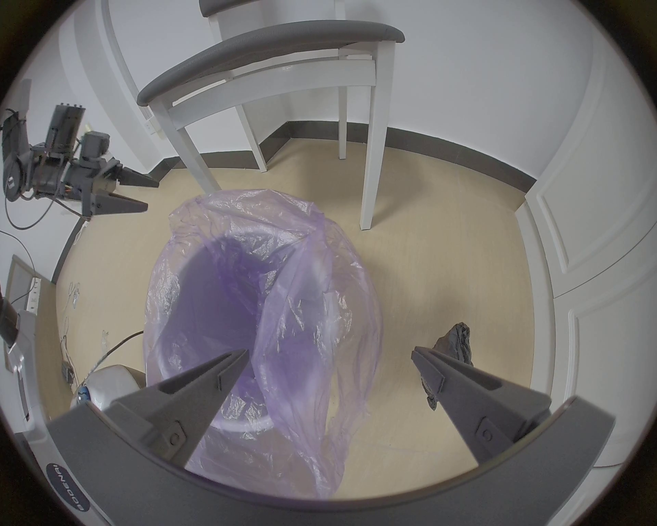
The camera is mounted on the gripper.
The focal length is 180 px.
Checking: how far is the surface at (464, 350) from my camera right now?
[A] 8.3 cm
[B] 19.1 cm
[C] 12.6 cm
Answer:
B
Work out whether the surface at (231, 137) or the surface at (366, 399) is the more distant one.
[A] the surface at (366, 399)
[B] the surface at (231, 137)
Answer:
B
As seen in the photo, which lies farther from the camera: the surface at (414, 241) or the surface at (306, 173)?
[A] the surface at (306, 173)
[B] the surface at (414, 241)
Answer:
A
